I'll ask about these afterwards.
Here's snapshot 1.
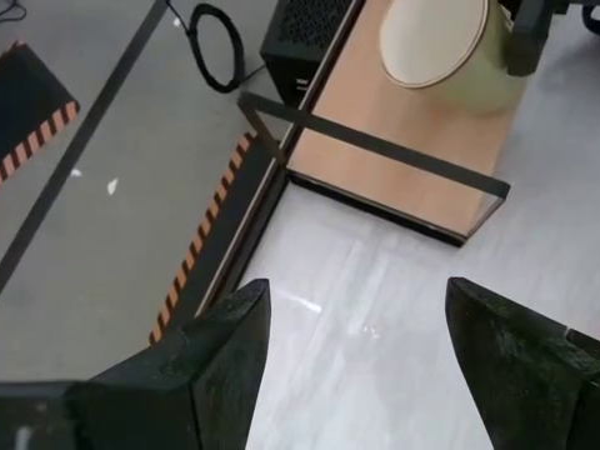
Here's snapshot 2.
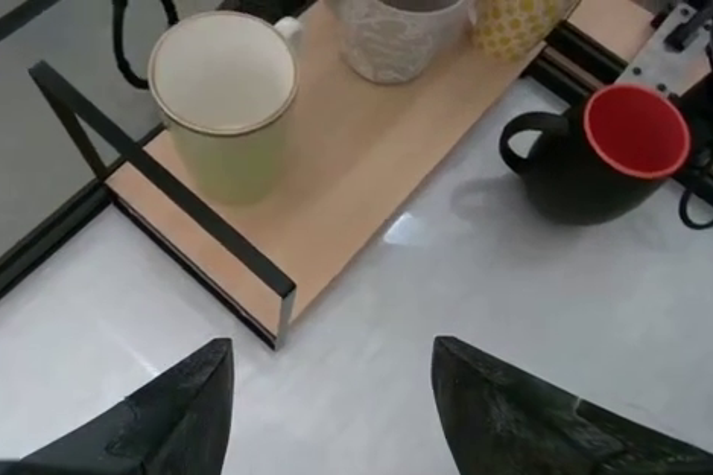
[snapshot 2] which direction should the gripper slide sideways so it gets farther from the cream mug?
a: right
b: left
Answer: a
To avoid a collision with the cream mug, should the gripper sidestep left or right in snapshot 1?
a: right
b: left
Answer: b
